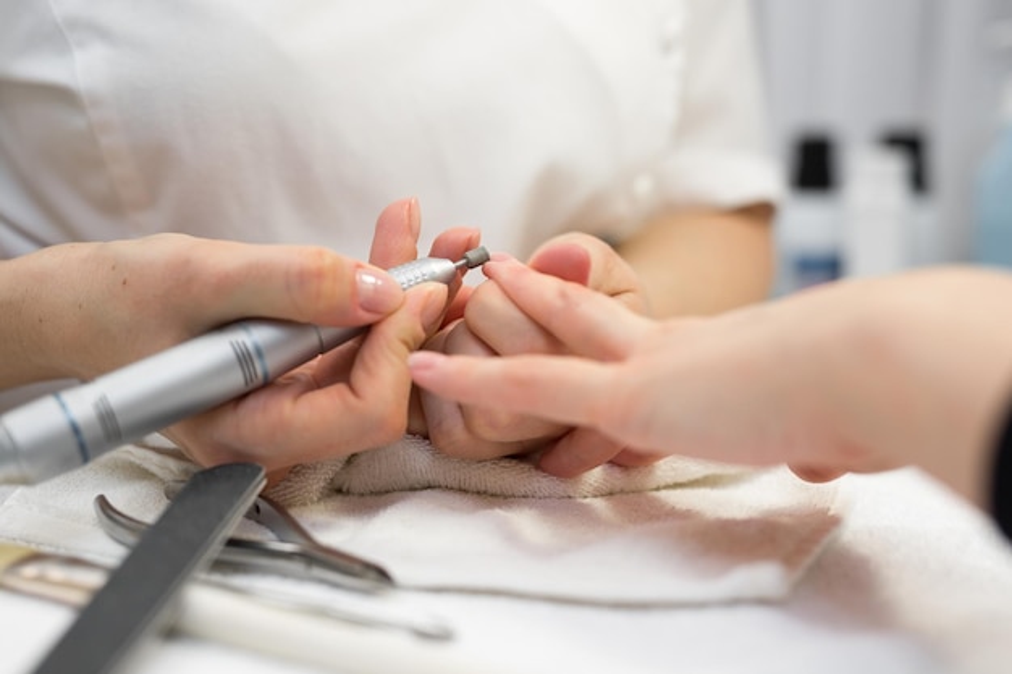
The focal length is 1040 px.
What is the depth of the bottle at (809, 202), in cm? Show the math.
Edge pixels: (810, 131), (810, 285)
Real span parallel to the image plane ≈ 18.2 cm
Span in the image = 285 - 131 = 154 px
Depth = focal length · real span / span in the image = 1040 · 18.2 / 154 = 122.9 cm
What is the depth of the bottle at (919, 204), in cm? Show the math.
Edge pixels: (899, 127), (934, 262)
Real span parallel to the image plane ≈ 16.7 cm
Span in the image = √((934 - 899)² + (262 - 127)²) = 139 px
Depth = focal length · real span / span in the image = 1040 · 16.7 / 139 = 124.9 cm
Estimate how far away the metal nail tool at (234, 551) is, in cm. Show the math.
Edge pixels: (100, 526), (382, 568)
Real span parallel to the image plane ≈ 9.4 cm
Span in the image = √((382 - 100)² + (568 - 526)²) = 285 px
Depth = focal length · real span / span in the image = 1040 · 9.4 / 285 = 34.3 cm
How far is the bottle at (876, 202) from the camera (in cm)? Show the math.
Edge pixels: (875, 142), (877, 274)
Real span parallel to the image plane ≈ 14.1 cm
Span in the image = √((877 - 875)² + (274 - 142)²) = 132 px
Depth = focal length · real span / span in the image = 1040 · 14.1 / 132 = 111.1 cm
